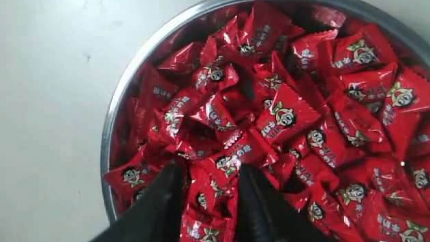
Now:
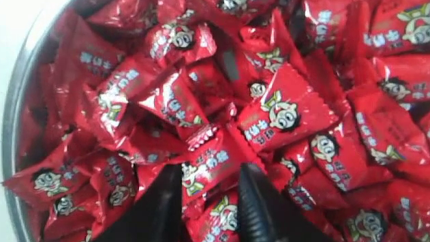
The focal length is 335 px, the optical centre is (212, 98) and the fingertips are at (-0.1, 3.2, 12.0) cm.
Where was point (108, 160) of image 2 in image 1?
[169, 161]
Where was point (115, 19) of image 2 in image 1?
[173, 65]
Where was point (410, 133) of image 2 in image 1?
[369, 122]
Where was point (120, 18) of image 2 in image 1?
[177, 64]
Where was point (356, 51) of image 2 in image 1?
[328, 72]
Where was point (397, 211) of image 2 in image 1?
[373, 179]
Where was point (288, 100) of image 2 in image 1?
[287, 106]
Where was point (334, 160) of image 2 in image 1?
[323, 146]
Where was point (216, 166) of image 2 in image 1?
[243, 154]
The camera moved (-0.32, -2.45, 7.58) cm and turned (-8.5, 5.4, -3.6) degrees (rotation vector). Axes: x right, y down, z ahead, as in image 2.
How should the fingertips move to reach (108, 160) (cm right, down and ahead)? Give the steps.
In image 1: (169, 161)
Lens distortion: small
Without the rotation = (169, 161) rotated by (8.5, -5.4, 3.6) degrees = (135, 107)
Shift in y = 107 - 160 = -53 px
Pixels from centre = 107 - 98 = 9 px
Depth = (focal length * move down - pixels from centre * move ahead) / shift = (335 * (-2.45) - 9 * 7.58) / (-53) = (-820.75 - 68.22) / (-53) = -888.97 / (-53) = 16.8 cm
Right of the camera = (x - centre x) * depth / focal length = (108 - 212) * 16.8 / 335 = -5.2 cm
Down from the camera = (y - centre y) * depth / focal length = (160 - 98) * 16.8 / 335 = 3.1 cm
From the fingertips = (right, down, depth) - fingertips = (-5.2, 3.1, 16.8) - (-0.1, 3.2, 12.0) = (-5.1, -0.1, 4.8) cm
Between the fingers? no
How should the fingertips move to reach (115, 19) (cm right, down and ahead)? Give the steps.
In image 1: (173, 65)
Lens distortion: small
Without the rotation = (173, 65) rotated by (8.5, -5.4, 3.6) degrees = (143, 9)
Shift in x = 143 - 115 = 28 px
Pixels from centre = 143 - 212 = -69 px
Depth = (focal length * move right - pixels from centre * move ahead) / shift = (335 * (-0.32) - (-69) * 7.58) / 28 = (-107.2 - (-523.02)) / 28 = 415.82 / 28 = 14.9 cm
Right of the camera = (x - centre x) * depth / focal length = (115 - 212) * 14.9 / 335 = -4.3 cm
Down from the camera = (y - centre y) * depth / focal length = (19 - 98) * 14.9 / 335 = -3.5 cm
From the fingertips = (right, down, depth) - fingertips = (-4.3, -3.5, 14.9) - (-0.1, 3.2, 12.0) = (-4.2, -6.7, 2.9) cm
Between the fingers? no
